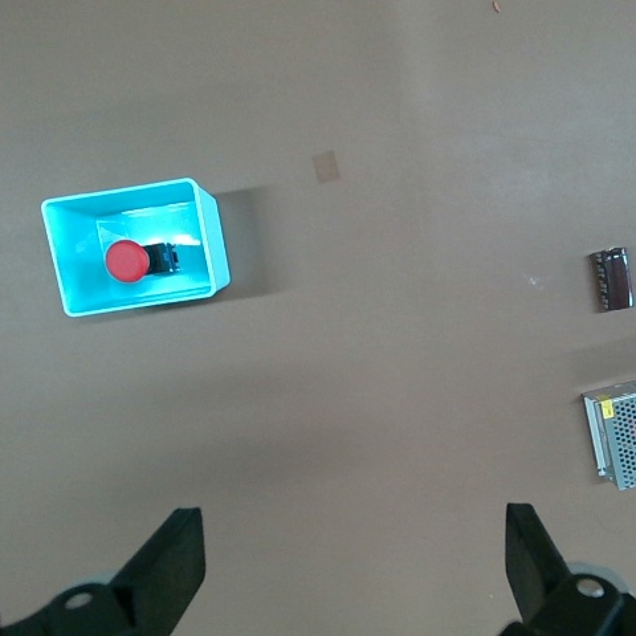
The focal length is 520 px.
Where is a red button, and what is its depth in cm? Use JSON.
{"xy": [127, 261], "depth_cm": 45.9}
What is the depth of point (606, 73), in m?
0.514
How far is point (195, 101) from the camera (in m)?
0.517
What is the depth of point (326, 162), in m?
0.525
